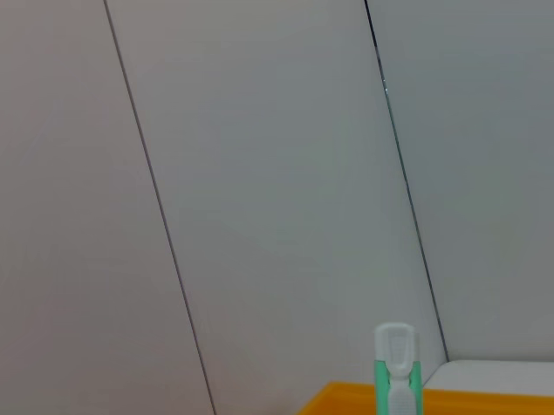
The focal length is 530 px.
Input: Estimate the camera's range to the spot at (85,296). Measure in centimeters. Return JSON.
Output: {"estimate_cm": 33.5}
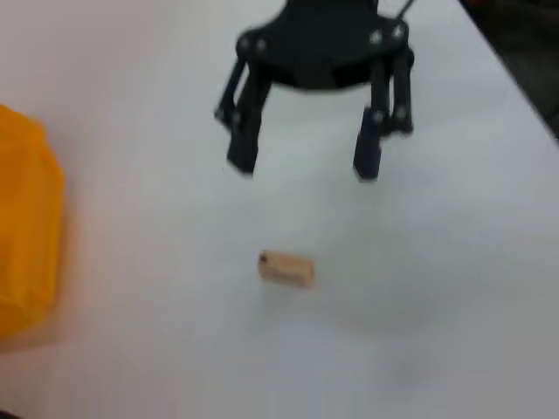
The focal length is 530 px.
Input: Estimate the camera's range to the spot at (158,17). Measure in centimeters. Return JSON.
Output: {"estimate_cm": 56.3}
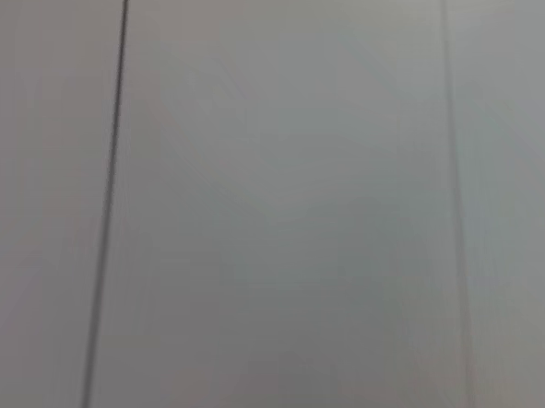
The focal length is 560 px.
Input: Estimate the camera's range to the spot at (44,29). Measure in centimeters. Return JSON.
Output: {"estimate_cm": 35.8}
